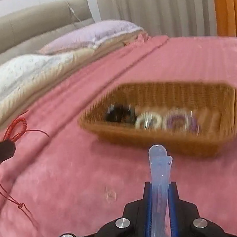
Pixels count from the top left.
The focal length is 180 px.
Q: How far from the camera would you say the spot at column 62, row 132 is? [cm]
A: 45.9 cm.
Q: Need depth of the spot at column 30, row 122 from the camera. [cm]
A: 53.8 cm.
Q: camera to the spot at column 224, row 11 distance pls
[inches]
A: 54.7 in.
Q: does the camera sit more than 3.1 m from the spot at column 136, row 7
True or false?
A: False.
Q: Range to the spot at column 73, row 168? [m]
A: 0.327 m.
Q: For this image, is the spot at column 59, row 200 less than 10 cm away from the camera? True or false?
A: False.
